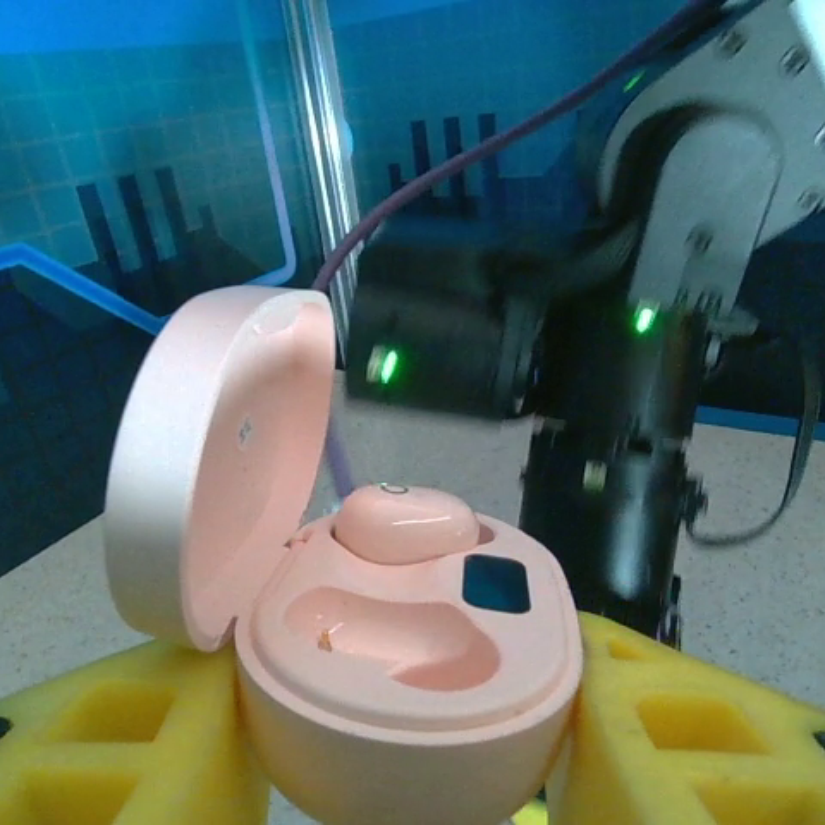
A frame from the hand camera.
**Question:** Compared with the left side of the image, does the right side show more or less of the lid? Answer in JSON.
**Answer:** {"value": "less"}

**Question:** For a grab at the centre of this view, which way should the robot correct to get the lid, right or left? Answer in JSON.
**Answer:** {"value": "left"}

